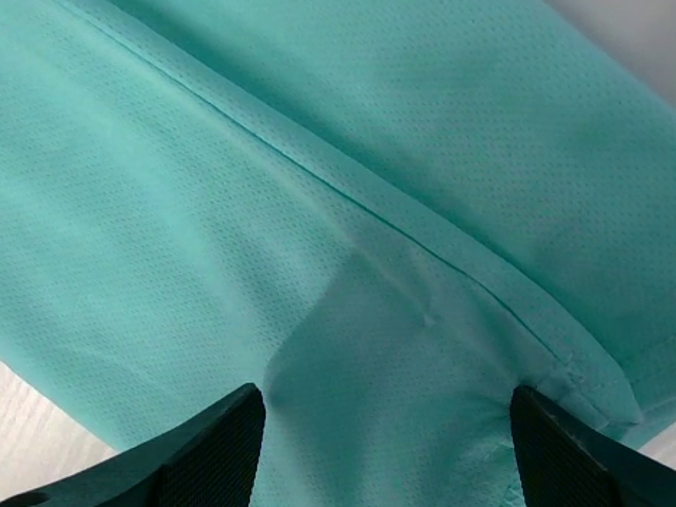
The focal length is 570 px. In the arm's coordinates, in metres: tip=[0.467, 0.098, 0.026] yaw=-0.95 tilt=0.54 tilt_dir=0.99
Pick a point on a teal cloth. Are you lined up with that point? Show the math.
Teal cloth: pixel (387, 202)
Where the gripper would land: (385, 390)
Gap right in the image ≈ 0.000 m
Gap up in the image ≈ 0.048 m
Image right, in the arm's axes = (cos(yaw), sin(yaw)) = (cos(-0.95), sin(-0.95)) = (0.582, -0.813)
Image up, in the arm's axes = (-sin(yaw), cos(yaw)) = (0.813, 0.582)
Move = gap right * image right + gap up * image up = 0.000 * (0.582, -0.813) + 0.048 * (0.813, 0.582) = (0.039, 0.028) m
Target = tip + move = (0.467, 0.098) + (0.039, 0.028) = (0.506, 0.126) m
Length of the move = sqrt(0.039^2 + 0.028^2) = 0.048 m
Lined up (within 0.02 m)? 0.048 >= 0.02, so no
